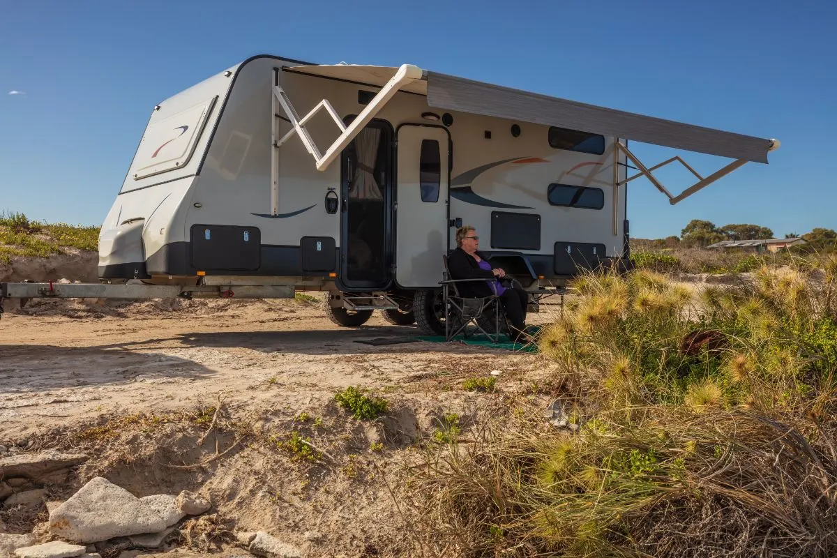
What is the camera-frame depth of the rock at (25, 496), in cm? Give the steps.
Edges: (3, 502), (46, 495)
Real size across the view ≈ 19.7 cm
Apparent size = √((46 - 3)² + (502 - 495)²) = 44 px
Focal length ≈ 760 px
Depth = focal length × real size / apparent size = 760 × 19.7 / 44 = 340.3 cm
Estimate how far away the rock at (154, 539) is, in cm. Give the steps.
Edges: (128, 539), (173, 529)
Real size across the view ≈ 20.3 cm
Apparent size = √((173 - 128)² + (539 - 529)²) = 46 px
Depth = focal length × real size / apparent size = 760 × 20.3 / 46 = 335.4 cm
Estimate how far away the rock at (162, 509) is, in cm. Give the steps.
Edges: (146, 495), (175, 524)
Real size across the view ≈ 18.6 cm
Apparent size = √((175 - 146)² + (524 - 495)²) = 41 px
Depth = focal length × real size / apparent size = 760 × 18.6 / 41 = 344.8 cm
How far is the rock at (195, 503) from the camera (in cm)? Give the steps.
Edges: (175, 498), (210, 509)
Real size across the view ≈ 16.9 cm
Apparent size = √((210 - 175)² + (509 - 498)²) = 37 px
Depth = focal length × real size / apparent size = 760 × 16.9 / 37 = 347.1 cm
